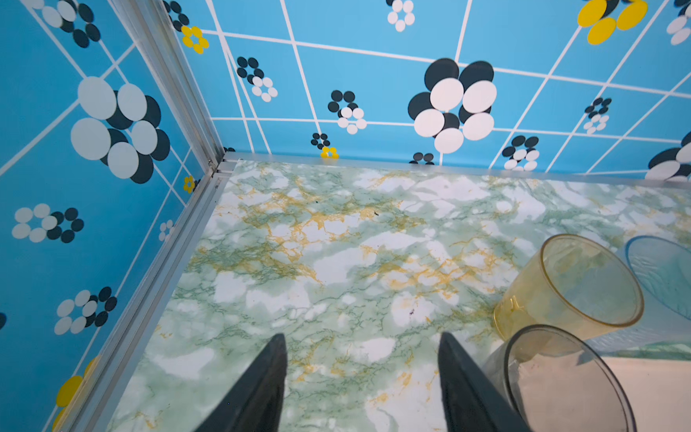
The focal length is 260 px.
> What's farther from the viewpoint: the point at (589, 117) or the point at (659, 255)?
The point at (589, 117)
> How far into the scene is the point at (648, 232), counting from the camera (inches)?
16.3 inches
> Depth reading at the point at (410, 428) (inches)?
11.4 inches
